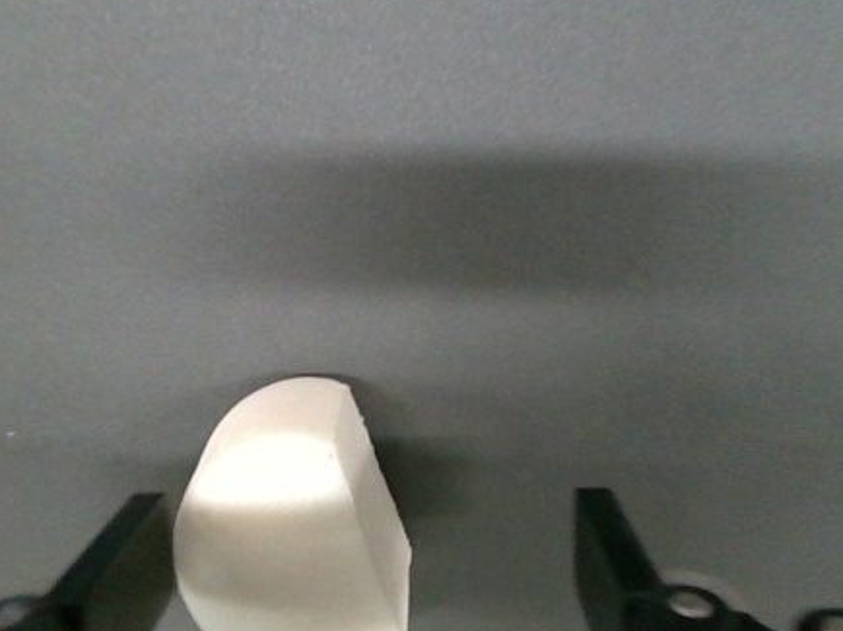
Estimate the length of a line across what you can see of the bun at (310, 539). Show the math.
Physical size ≈ 4.7 cm
Endpoints: (180, 588), (394, 508)
Size in pixels = √((394 − 180)² + (588 − 508)²) = 228 px
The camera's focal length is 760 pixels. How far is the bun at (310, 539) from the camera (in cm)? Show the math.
Depth = focal length × physical size / size in pixels = 760 × 4.7 / 228 = 15.7 cm
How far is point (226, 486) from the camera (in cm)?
14.4
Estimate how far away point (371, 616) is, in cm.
15.1
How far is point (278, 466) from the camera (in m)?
0.144
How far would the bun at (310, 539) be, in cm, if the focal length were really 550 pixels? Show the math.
Depth = focal length × physical size / size in pixels = 550 × 4.7 / 228 = 11.3 cm
